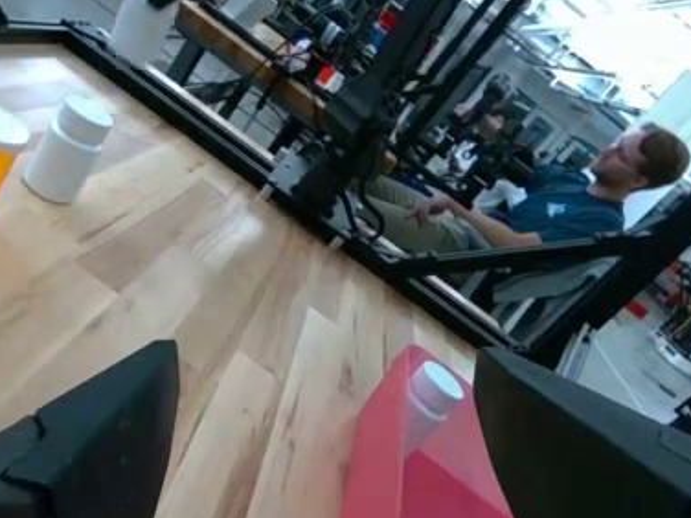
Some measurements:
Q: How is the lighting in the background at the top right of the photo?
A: Very bright, partly overexposed
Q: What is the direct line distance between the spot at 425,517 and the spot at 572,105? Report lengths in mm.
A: 4771 mm
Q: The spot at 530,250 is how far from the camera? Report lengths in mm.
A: 770 mm
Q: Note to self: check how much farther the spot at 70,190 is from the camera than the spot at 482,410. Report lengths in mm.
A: 314 mm
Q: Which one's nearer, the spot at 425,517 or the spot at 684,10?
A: the spot at 425,517
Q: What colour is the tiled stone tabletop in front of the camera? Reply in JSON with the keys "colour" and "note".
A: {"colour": "light brown", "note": "The tabletop is not tiled stone; it has a wood-plank look."}
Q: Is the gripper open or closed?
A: Open
